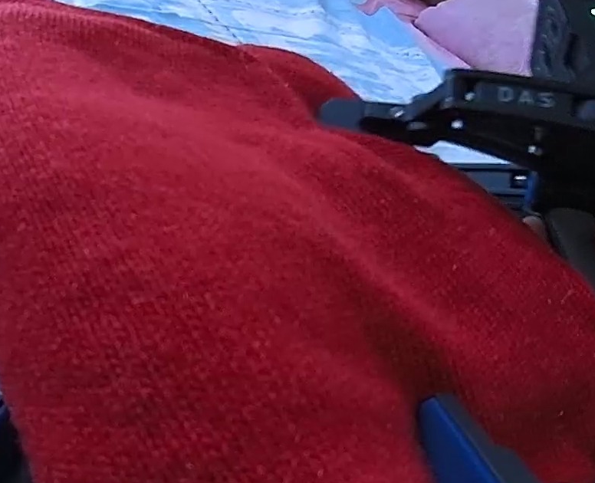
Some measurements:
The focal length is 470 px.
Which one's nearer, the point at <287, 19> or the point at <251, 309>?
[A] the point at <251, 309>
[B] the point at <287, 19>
[A]
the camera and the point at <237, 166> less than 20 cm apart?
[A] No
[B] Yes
[B]
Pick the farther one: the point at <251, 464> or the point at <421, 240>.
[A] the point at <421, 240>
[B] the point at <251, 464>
[A]
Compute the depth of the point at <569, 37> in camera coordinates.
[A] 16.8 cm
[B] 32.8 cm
[A]
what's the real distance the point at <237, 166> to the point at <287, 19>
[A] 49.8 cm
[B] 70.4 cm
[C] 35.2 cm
[C]
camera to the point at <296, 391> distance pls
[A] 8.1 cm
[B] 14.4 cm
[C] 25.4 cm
[A]
